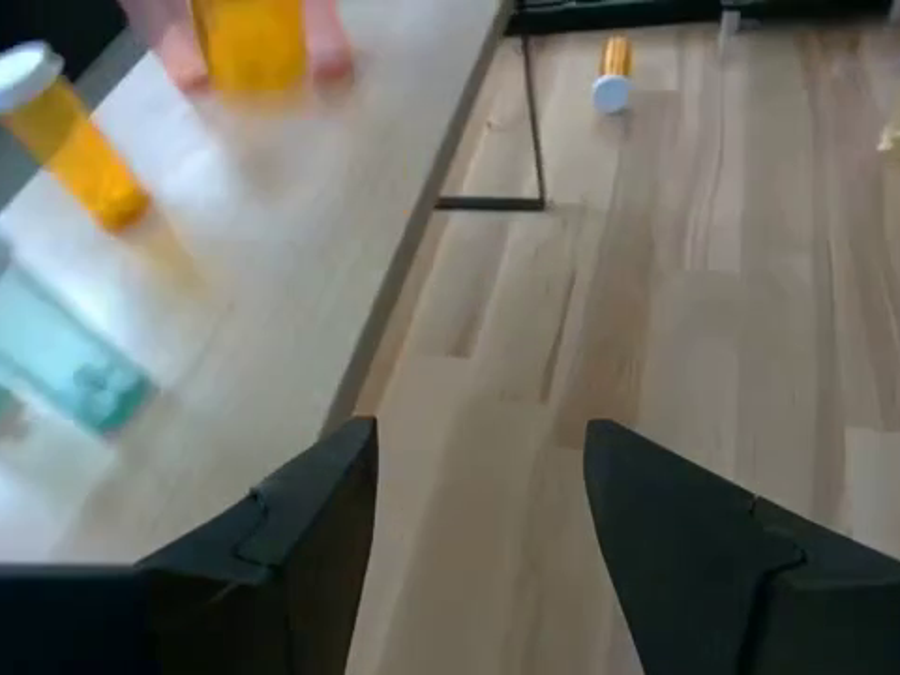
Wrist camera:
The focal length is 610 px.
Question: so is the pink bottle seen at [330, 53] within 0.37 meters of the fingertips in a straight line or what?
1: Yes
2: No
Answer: 1

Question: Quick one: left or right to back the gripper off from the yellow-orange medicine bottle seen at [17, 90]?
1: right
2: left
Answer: 1

